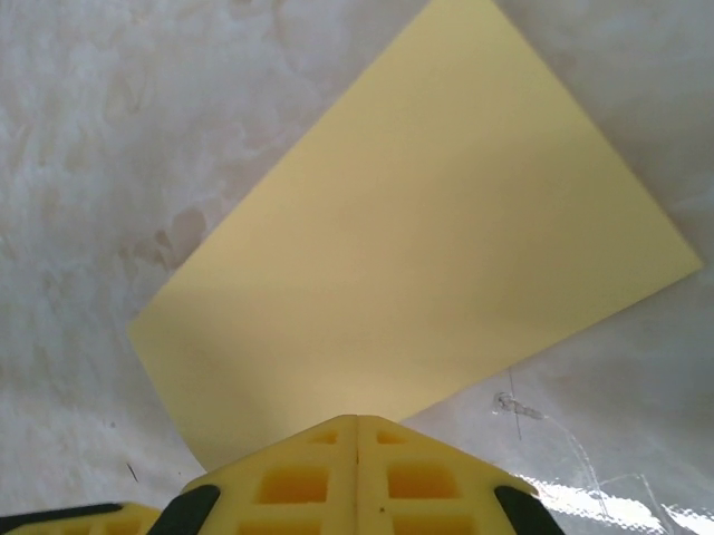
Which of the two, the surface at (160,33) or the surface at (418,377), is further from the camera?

The surface at (160,33)

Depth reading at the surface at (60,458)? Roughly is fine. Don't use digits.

Two hundred eighty-nine millimetres

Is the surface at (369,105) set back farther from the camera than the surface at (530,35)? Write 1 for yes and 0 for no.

1

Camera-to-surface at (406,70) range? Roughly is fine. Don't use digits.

One hundred forty-four millimetres

